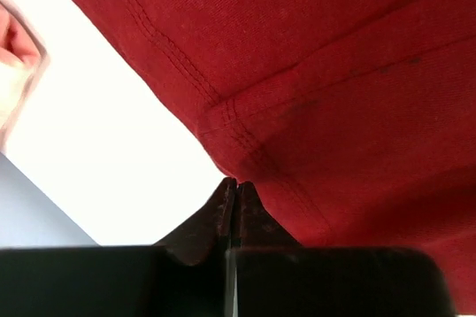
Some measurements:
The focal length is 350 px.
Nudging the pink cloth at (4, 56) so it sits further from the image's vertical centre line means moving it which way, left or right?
left

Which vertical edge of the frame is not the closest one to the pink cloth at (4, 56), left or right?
right

